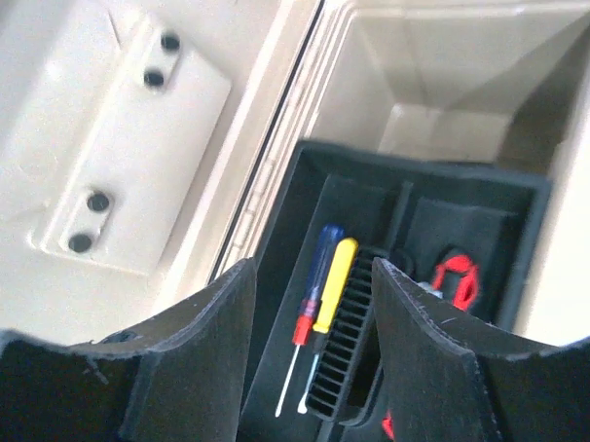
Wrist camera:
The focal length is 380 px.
### what side of the gripper is the pliers located at column 456, row 278 on, horizontally speaking, in this image?
right

### Horizontally in the photo, is the path from the pliers located at column 456, row 278 to the blue-red screwdriver located at column 319, row 272 to the right or to the left?
left

